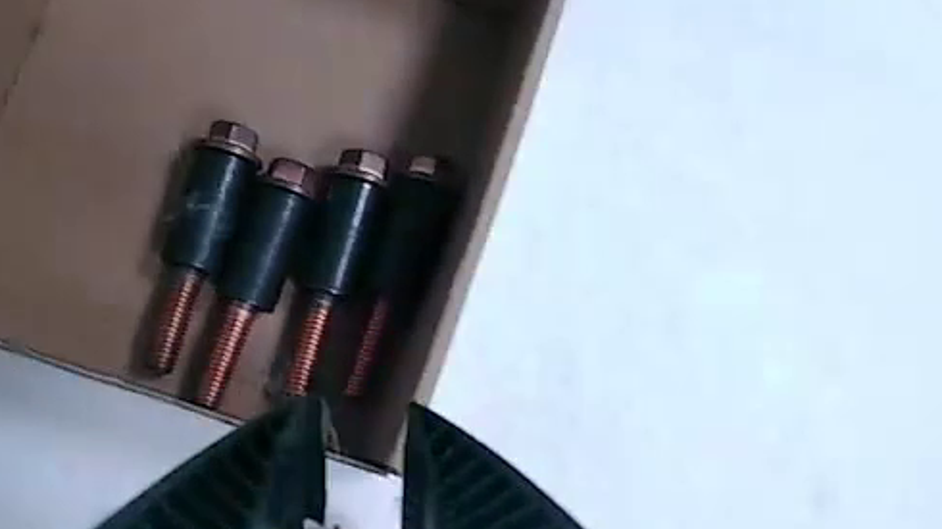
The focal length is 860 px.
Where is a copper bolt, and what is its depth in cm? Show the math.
Location: (181, 289)
Opposite edges: (156, 372), (187, 269)
Span in the image = sqrt((187 - 156)**2 + (372 - 269)**2) = 108 px
Actual span ~ 3.1 cm
Depth = focal length * actual span / span in the image = 860 * 3.1 / 108 = 24.7 cm
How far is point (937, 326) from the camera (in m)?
0.28
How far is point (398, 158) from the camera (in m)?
0.27
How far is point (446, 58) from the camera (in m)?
0.28
